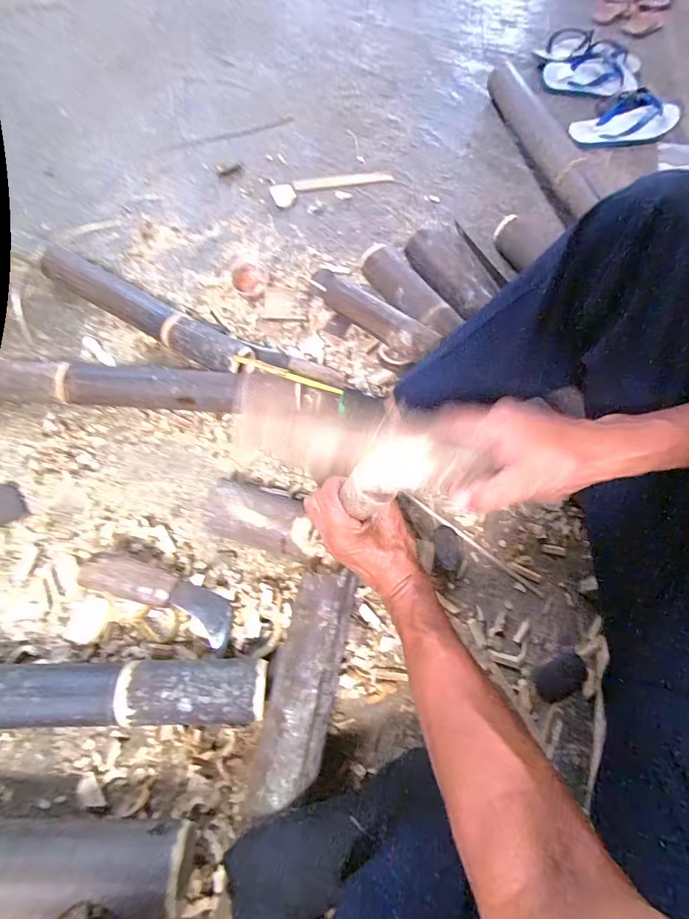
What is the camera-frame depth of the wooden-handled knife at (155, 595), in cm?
52.1
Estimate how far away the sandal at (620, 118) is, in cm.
104.3
